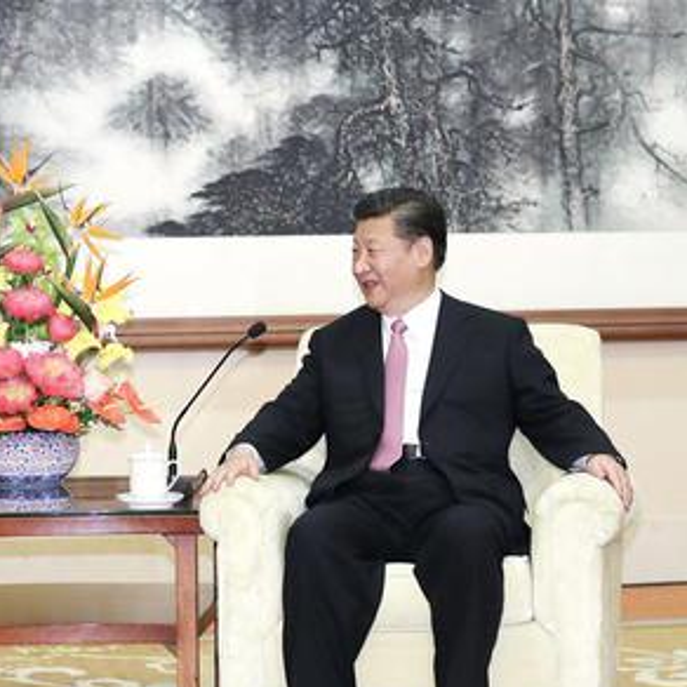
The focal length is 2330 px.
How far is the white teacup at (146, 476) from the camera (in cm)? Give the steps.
Opposite edges: (148, 447), (148, 499)
Physical size ~ 11.7 cm
Apparent size = 499 - 447 = 52 px
Distance = focal length * physical size / apparent size = 2330 * 11.7 / 52 = 524.2 cm
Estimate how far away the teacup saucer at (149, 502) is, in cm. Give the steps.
Opposite edges: (117, 500), (181, 500)
Physical size ~ 14.6 cm
Apparent size = 181 - 117 = 64 px
Distance = focal length * physical size / apparent size = 2330 * 14.6 / 64 = 531.5 cm
